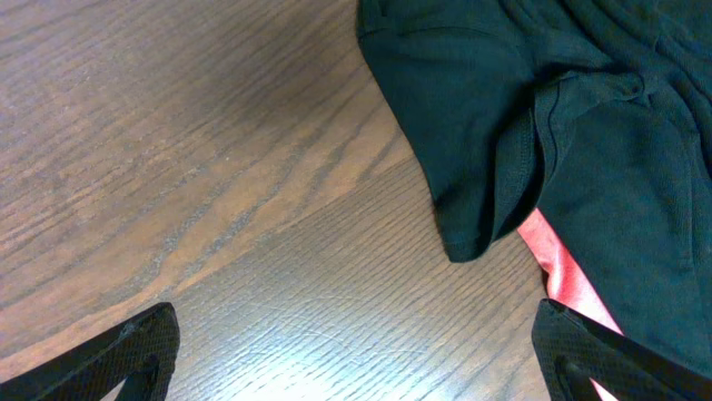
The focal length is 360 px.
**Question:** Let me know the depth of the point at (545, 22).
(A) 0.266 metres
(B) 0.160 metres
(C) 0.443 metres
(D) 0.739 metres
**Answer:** A

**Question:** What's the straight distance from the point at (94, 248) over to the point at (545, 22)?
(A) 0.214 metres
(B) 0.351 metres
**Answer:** B

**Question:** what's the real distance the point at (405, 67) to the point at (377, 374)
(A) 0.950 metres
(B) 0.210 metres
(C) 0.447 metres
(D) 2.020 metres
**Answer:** B

